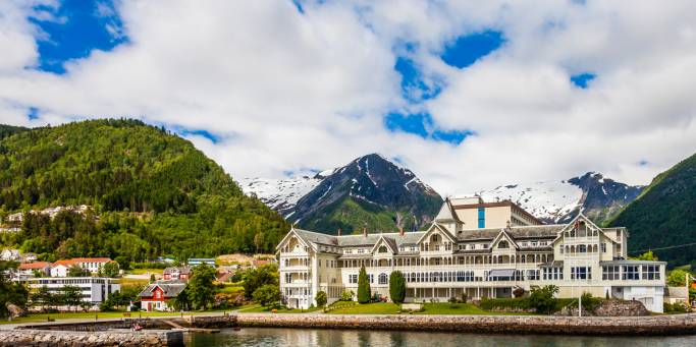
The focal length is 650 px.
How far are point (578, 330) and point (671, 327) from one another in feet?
32.5

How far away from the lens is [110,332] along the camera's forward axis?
227ft

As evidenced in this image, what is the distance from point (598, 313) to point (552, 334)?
34.7ft

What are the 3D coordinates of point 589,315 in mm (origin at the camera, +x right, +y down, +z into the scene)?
(29425, 17382, 79188)

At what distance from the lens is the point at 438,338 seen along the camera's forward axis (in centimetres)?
7131

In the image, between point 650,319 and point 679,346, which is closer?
point 679,346

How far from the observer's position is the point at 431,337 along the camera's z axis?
238ft

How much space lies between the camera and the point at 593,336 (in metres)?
70.6

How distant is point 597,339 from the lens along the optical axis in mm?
67875

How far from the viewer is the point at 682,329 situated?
71.5 m

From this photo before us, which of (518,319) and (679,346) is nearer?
(679,346)

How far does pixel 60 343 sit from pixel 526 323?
2023 inches

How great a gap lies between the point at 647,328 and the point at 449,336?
21.4 meters

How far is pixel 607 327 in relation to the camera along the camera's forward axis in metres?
72.3

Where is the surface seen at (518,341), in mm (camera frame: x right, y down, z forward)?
(17477, 17268, 66750)

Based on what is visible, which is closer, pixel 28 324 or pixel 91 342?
pixel 91 342

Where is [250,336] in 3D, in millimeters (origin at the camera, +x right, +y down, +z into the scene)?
(-11608, 19347, 77125)

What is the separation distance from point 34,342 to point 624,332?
6289 centimetres

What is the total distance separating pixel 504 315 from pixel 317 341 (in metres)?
24.1

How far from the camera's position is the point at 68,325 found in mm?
79250

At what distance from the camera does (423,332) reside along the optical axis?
257 feet
